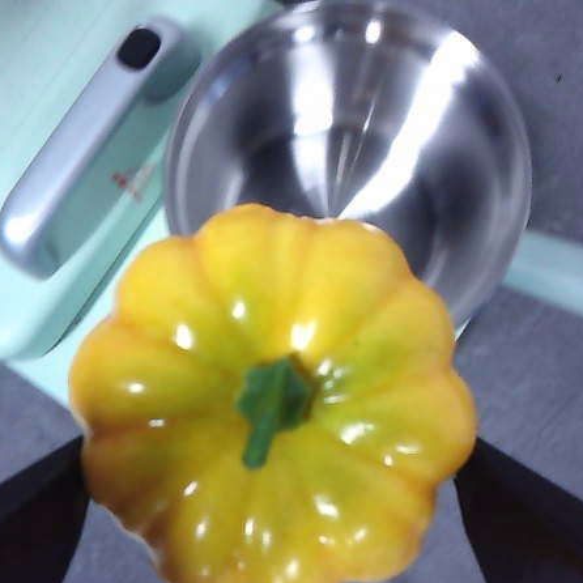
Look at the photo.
[request] Give your best guess for how wide the yellow-orange pumpkin seen at x=275, y=404 is.
A) 0.465 meters
B) 0.133 meters
C) 0.249 meters
D) 0.071 meters
[reply] D) 0.071 meters
